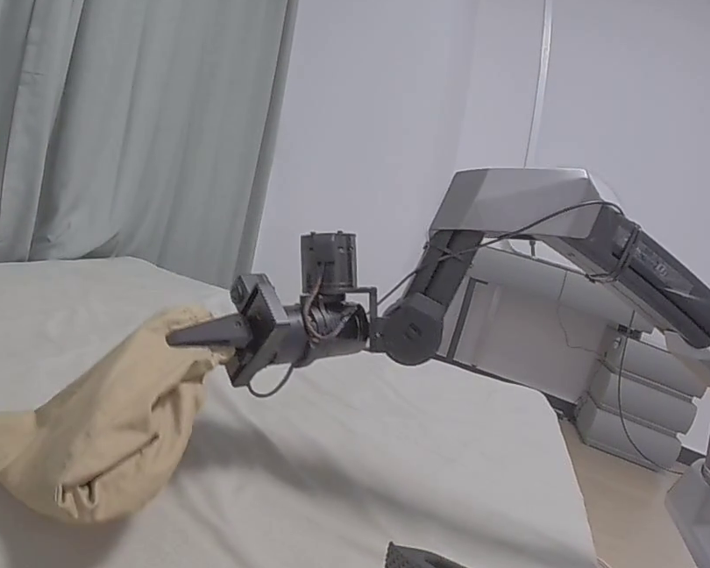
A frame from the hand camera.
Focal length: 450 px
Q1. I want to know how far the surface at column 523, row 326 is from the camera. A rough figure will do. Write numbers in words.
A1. two hundred seventy-one centimetres

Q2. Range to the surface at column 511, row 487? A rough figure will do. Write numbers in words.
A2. sixty-four centimetres

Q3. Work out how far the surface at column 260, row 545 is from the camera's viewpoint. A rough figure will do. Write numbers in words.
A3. thirty-six centimetres

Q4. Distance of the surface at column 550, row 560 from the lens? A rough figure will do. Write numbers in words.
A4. forty-eight centimetres

